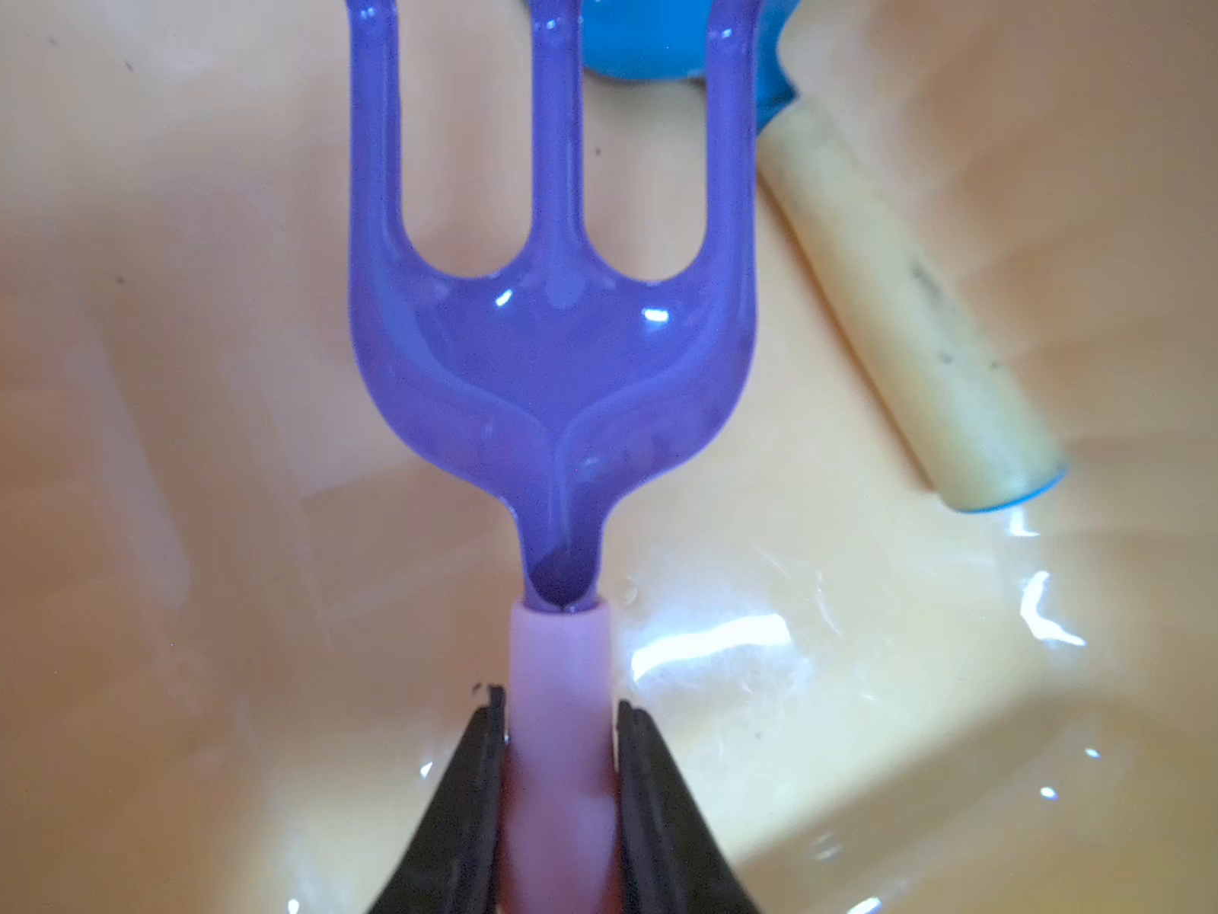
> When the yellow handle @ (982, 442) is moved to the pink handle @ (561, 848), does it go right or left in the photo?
Left.
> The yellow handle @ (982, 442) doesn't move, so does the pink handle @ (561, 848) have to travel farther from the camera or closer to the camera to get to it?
Farther.
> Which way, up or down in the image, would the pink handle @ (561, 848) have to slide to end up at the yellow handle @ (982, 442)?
Up.
